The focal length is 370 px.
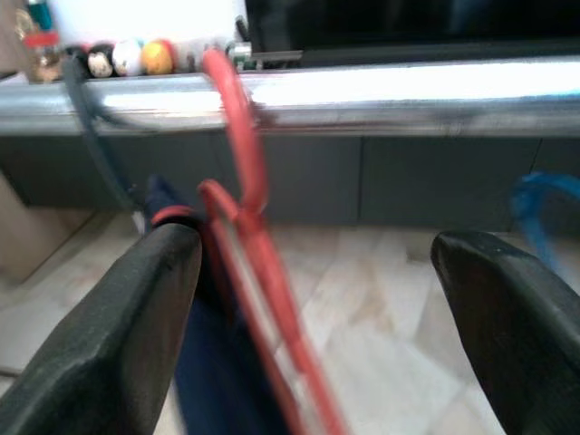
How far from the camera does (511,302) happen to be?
0.228 ft

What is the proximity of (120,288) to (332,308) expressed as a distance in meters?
1.011

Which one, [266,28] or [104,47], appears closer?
[266,28]

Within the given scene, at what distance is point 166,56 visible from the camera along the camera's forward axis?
1101 millimetres

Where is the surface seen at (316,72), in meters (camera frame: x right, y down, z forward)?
(0.008, -0.051, 0.129)

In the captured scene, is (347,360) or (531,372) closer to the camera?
(531,372)

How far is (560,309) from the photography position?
0.202ft

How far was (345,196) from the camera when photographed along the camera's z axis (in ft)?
2.951

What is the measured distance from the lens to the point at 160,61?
1.094 metres

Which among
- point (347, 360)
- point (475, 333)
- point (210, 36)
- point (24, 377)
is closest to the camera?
point (24, 377)

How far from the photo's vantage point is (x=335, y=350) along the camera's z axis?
94.1cm

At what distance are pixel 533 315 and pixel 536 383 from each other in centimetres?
1.2

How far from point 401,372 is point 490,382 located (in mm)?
902

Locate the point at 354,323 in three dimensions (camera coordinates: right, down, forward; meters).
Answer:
(0.162, 0.289, 0.991)

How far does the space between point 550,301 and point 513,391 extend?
20 millimetres

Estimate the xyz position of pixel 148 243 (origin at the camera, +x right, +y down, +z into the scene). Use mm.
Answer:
(-33, 6, 82)

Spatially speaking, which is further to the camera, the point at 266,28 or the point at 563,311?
the point at 266,28

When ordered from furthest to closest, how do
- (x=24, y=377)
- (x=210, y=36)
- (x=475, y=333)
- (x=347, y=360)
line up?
1. (x=210, y=36)
2. (x=347, y=360)
3. (x=475, y=333)
4. (x=24, y=377)

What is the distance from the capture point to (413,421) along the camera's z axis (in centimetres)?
80.8

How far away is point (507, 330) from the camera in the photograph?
0.233 feet

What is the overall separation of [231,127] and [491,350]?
0.113 metres

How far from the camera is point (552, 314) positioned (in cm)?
6.2
